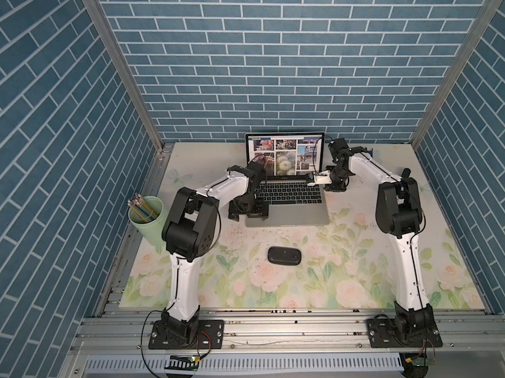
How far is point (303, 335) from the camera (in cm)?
76.6
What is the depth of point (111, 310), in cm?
81.9
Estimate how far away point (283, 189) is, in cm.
106.1
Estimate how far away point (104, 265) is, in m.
0.878
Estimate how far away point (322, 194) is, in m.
1.055
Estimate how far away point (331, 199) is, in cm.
104.2
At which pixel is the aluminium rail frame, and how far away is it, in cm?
(325, 332), 77.0 cm
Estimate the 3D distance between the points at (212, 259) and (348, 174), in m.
0.536
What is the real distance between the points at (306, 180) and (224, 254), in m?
0.384
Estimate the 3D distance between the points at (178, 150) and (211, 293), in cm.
67.1
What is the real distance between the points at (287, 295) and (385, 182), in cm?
46.0
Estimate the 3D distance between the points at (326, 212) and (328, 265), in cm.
20.2
